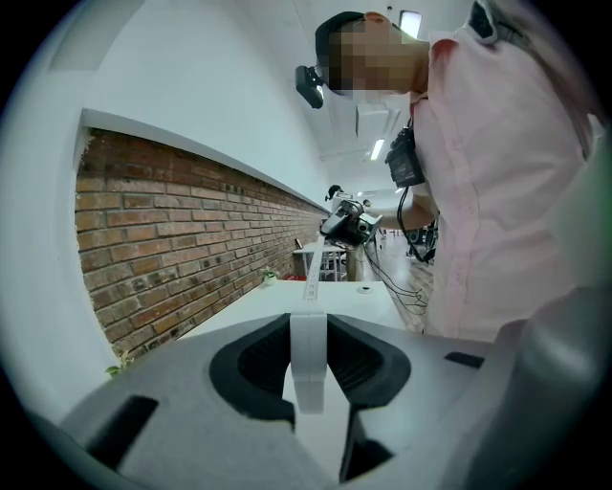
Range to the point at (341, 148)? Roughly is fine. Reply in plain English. Depth: 330 centimetres.
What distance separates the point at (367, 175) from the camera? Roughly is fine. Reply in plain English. Depth: 375 centimetres.
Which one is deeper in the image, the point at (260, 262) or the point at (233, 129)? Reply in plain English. The point at (260, 262).
